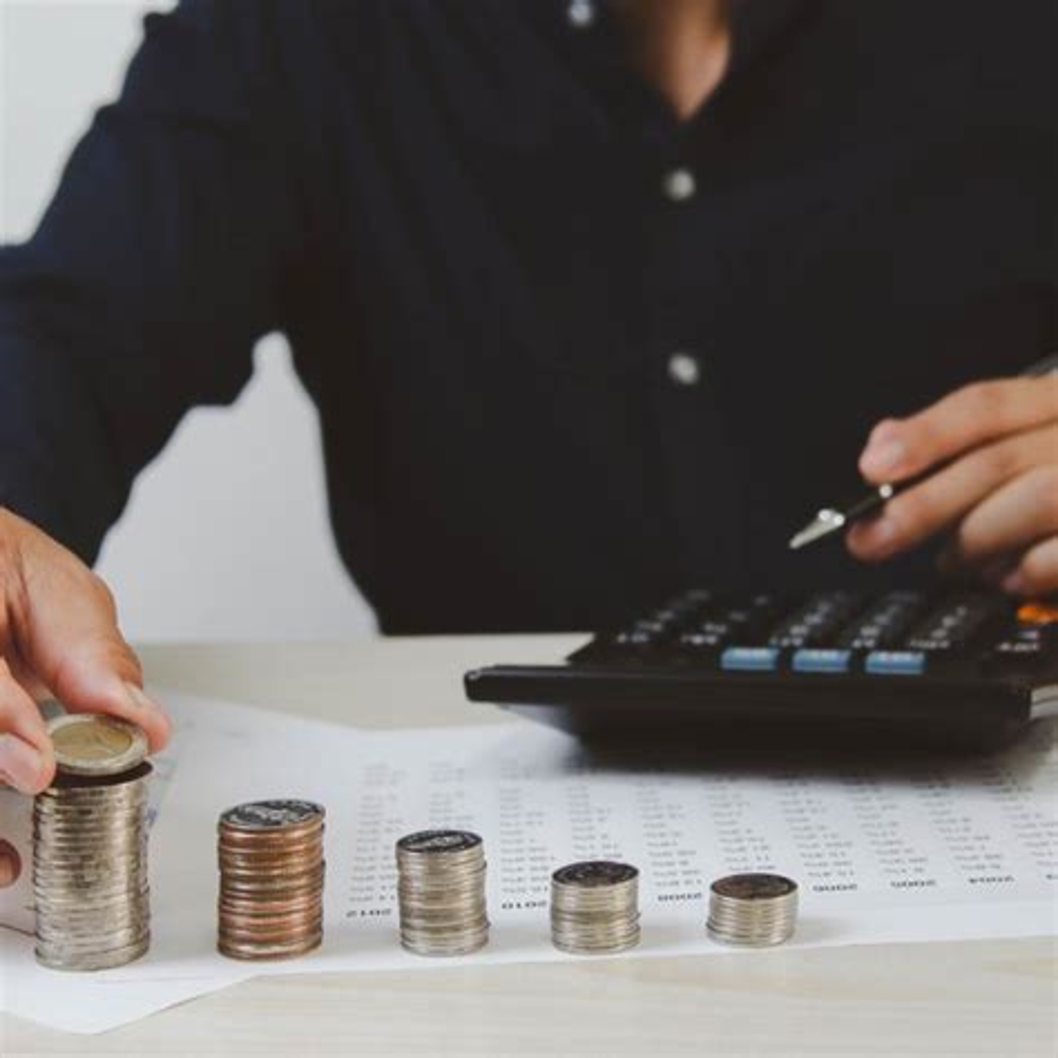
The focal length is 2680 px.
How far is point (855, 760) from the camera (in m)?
0.75
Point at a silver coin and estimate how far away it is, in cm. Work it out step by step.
Pixel: (271, 815)
Opposite edges: (222, 820), (322, 811)
Apparent span = sqrt((322 - 222)^2 + (820 - 811)^2) = 100 px
Physical span ≈ 2.3 cm
Depth = focal length * physical span / apparent span = 2680 * 2.3 / 100 = 61.6 cm
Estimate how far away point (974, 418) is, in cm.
91.3
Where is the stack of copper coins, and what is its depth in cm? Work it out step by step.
Pixel: (271, 880)
Opposite edges: (266, 958), (275, 802)
Apparent span = sqrt((275 - 266)^2 + (958 - 802)^2) = 156 px
Physical span ≈ 3.6 cm
Depth = focal length * physical span / apparent span = 2680 * 3.6 / 156 = 61.8 cm
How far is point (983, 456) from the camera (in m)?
0.91
